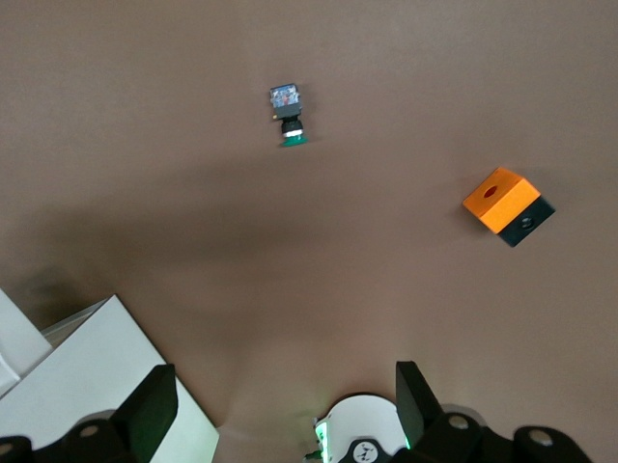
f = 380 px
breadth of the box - 9.1 centimeters.
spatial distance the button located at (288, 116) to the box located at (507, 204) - 30.5 centimeters.
